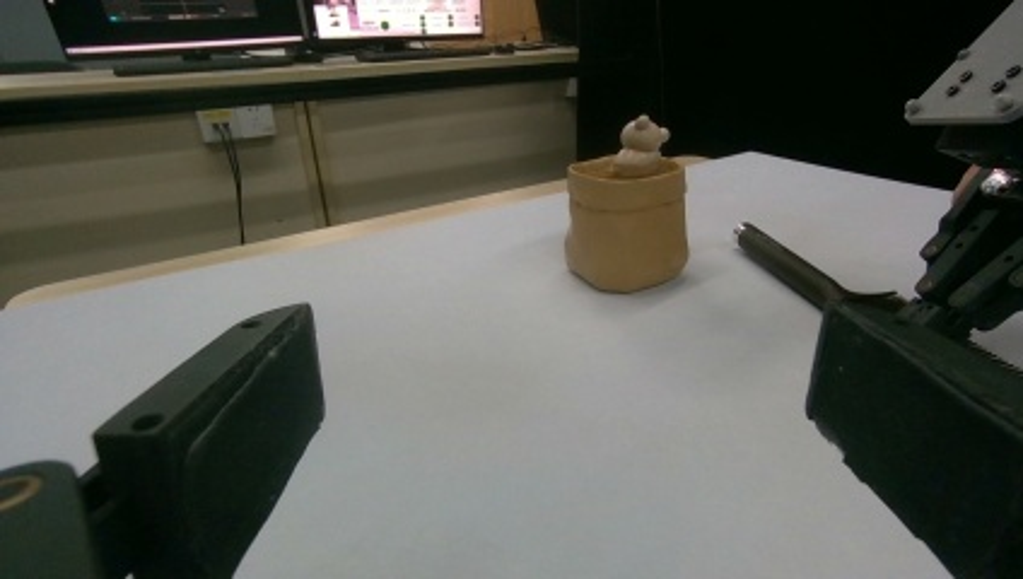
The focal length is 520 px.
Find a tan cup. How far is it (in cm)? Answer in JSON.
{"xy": [626, 244], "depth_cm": 32.8}
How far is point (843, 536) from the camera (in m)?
0.181
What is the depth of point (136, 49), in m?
1.445
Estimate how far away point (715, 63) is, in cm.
116.6
